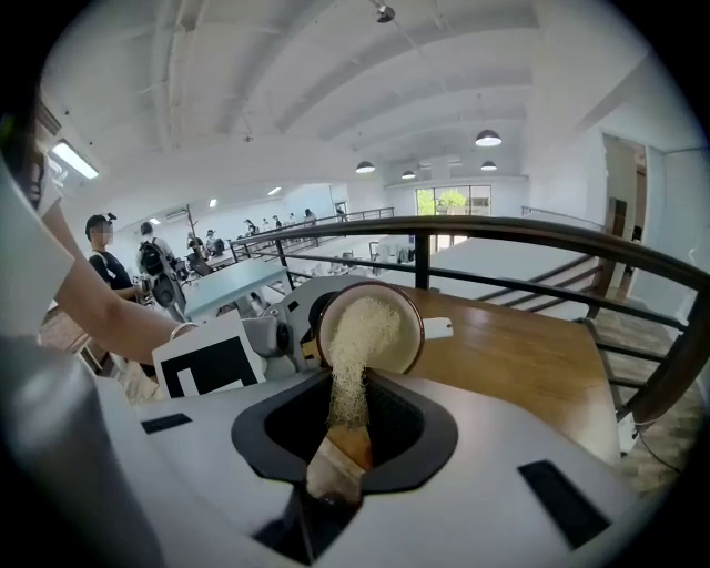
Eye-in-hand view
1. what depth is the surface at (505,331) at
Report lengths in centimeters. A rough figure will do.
about 37 centimeters
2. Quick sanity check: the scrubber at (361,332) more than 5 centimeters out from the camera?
yes
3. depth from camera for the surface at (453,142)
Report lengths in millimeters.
about 3506 millimeters
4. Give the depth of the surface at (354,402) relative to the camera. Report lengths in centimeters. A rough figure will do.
about 9 centimeters
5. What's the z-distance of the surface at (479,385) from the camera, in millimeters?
about 269 millimeters
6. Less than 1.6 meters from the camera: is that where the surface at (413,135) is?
no
